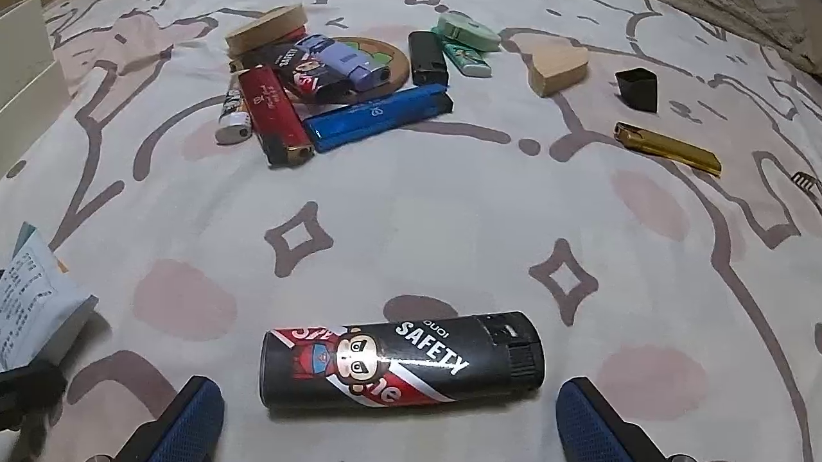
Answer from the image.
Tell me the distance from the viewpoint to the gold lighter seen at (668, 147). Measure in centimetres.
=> roughly 18.5 centimetres
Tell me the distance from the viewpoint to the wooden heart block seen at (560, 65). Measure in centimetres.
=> roughly 22.3 centimetres
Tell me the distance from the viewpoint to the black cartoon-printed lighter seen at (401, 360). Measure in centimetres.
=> roughly 10.5 centimetres
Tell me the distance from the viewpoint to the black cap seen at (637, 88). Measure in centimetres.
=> roughly 21.5 centimetres
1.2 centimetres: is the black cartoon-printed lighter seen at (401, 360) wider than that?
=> yes
